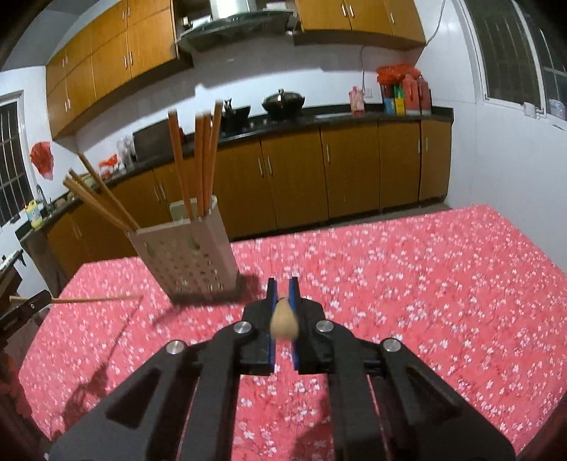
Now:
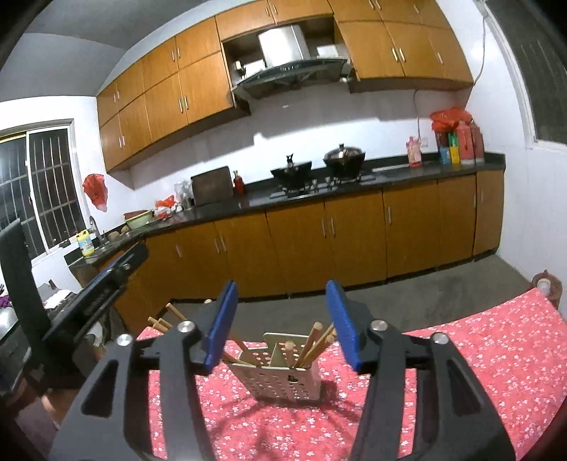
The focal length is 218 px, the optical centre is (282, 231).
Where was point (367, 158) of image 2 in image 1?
[308, 105]
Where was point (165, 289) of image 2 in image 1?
[111, 250]
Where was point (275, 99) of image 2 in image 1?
[218, 51]
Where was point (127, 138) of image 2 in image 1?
[72, 100]
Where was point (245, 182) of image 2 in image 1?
[185, 132]
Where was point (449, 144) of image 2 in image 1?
[394, 95]
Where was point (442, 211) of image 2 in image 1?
[384, 153]
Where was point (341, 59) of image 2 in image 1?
[287, 12]
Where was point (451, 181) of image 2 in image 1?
[393, 125]
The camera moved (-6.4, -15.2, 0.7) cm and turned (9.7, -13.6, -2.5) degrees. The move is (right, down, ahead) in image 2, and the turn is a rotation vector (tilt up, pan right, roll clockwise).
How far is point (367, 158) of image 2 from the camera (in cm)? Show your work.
Same point in image 1: (308, 105)
Lens distortion: too large to triangulate
Estimated depth: about 169.4 cm
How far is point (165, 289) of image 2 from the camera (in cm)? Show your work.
Same point in image 1: (111, 250)
Lens distortion: too large to triangulate
Estimated depth: about 179.4 cm
